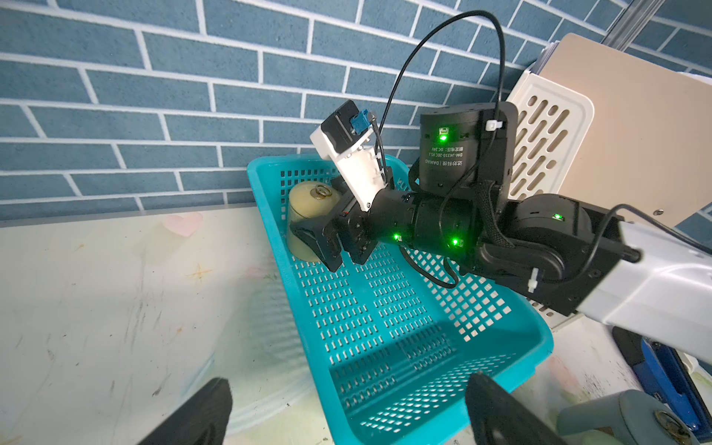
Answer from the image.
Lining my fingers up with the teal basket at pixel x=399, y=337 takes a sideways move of 2.7 in to the right.
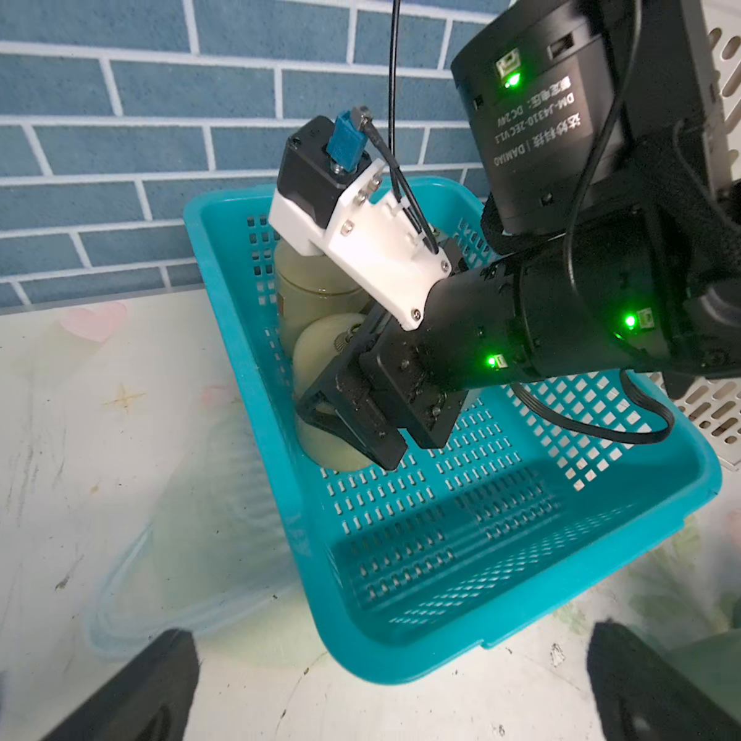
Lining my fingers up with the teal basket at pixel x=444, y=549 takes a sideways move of 1.5 in to the right.
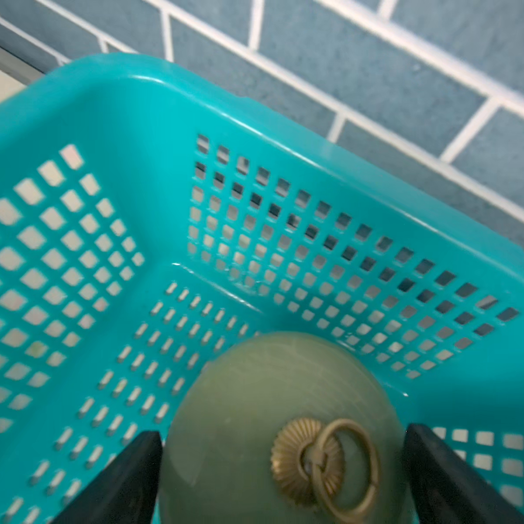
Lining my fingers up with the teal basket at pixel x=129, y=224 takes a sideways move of 3.1 in to the left.
